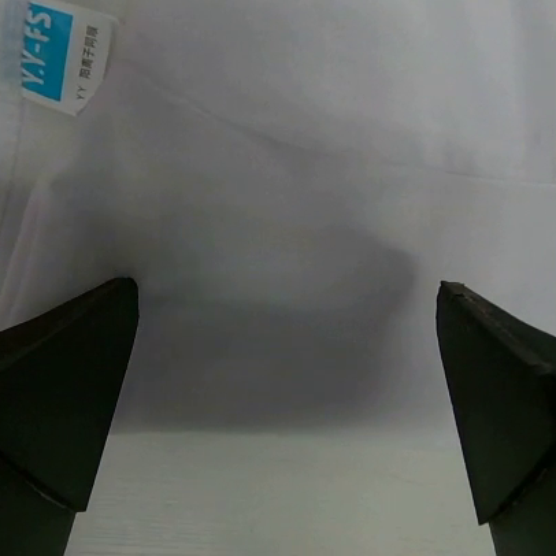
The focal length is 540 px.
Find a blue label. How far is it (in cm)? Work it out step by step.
Location: (47, 25)
Edges: (38, 94), (51, 8)
Apparent span = √((51 − 38)² + (94 − 8)²) = 87 px
Actual span ≈ 2.1 cm
Distance = focal length × actual span / apparent span = 540 × 2.1 / 87 = 13.0 cm
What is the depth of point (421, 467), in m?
0.21
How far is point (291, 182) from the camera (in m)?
0.15
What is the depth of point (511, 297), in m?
0.18
